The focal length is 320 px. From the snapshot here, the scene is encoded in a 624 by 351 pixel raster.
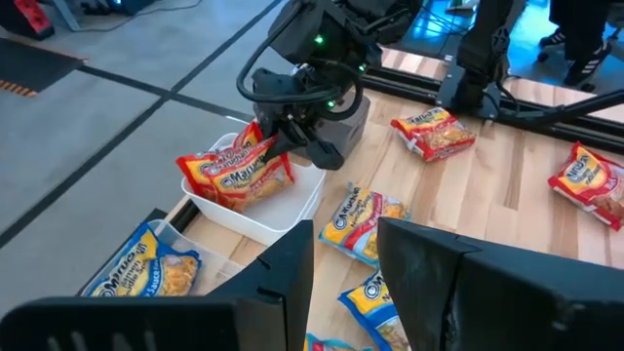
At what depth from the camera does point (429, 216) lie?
53.2 cm

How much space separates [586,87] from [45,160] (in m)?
3.084

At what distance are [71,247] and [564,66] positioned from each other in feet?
9.495

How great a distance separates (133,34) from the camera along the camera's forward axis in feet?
8.567

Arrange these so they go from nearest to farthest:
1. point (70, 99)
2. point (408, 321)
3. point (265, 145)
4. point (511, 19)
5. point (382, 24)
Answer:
point (408, 321)
point (382, 24)
point (265, 145)
point (511, 19)
point (70, 99)

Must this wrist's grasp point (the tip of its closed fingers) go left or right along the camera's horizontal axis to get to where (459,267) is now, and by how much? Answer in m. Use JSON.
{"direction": "right", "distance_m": 0.018}

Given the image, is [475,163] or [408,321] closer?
[408,321]

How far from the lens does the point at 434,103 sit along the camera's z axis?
0.710 metres

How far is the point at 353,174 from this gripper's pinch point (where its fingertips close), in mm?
491

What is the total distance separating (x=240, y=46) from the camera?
246.6cm

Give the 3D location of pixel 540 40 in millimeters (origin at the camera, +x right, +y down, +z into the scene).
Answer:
(1478, -903, 2047)

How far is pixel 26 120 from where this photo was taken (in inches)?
74.92

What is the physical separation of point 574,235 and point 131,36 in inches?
123.16

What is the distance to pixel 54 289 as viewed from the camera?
4.098 ft

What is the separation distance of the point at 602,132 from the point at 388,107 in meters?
0.430

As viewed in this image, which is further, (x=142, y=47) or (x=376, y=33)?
(x=142, y=47)

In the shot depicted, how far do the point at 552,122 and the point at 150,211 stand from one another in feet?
5.027

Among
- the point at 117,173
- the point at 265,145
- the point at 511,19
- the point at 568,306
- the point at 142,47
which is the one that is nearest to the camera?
the point at 568,306

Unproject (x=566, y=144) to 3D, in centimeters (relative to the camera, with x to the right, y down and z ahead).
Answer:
(50.9, -6.8, 63.2)

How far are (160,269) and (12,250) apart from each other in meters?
1.455

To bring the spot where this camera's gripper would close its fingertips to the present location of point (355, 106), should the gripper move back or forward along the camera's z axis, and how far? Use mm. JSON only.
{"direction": "forward", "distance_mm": 316}

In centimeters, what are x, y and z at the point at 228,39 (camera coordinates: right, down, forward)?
(-69.6, -112.0, 253.7)

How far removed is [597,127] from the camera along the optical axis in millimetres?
638

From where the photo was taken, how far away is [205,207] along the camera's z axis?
0.492 m

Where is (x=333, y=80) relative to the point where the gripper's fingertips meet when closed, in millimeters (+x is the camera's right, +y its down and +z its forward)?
(14, -143, 290)

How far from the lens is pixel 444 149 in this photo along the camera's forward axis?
1.951 ft

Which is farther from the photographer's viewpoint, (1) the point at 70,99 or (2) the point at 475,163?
(1) the point at 70,99
